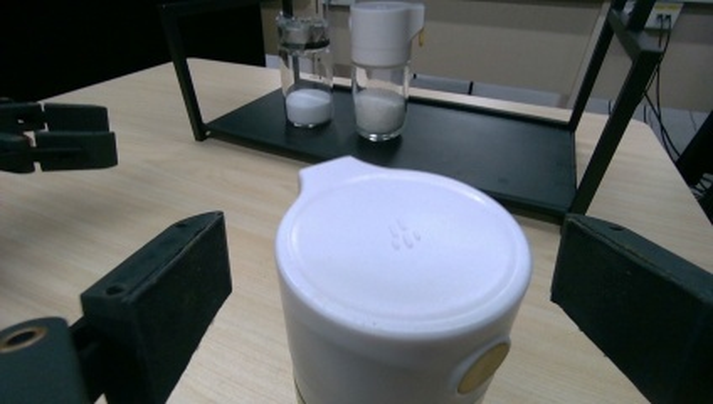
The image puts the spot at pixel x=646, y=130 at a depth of 0.46 m.
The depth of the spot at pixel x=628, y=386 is 0.19 m.
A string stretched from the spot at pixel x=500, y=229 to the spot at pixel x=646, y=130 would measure 0.52 m.
